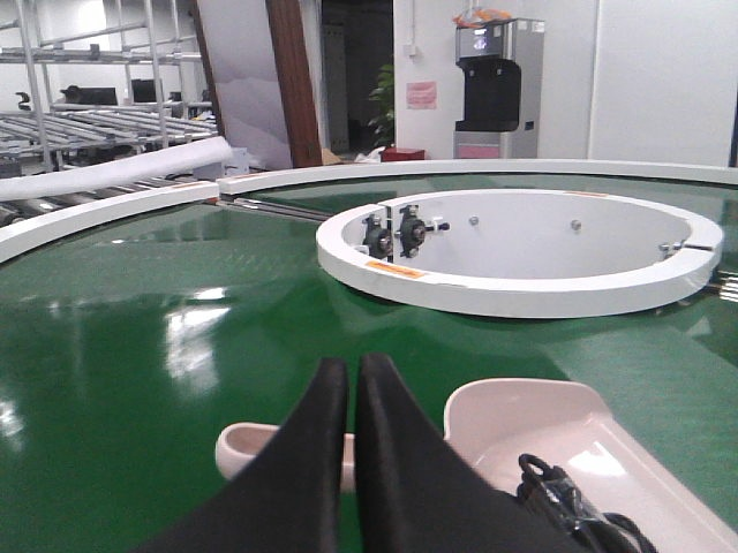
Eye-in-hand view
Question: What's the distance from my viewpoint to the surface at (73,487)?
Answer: 38.5cm

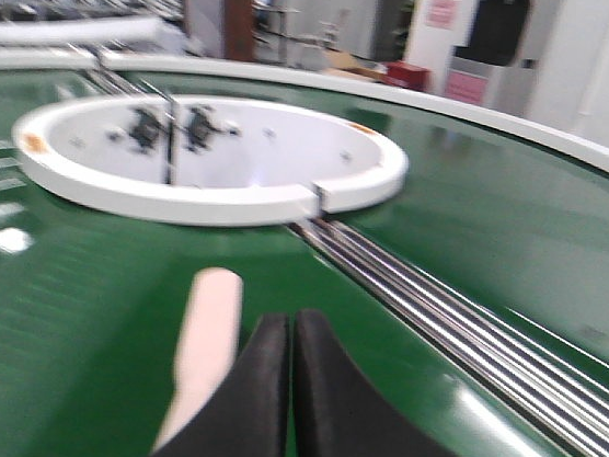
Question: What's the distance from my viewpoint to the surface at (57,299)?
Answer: 49.5cm

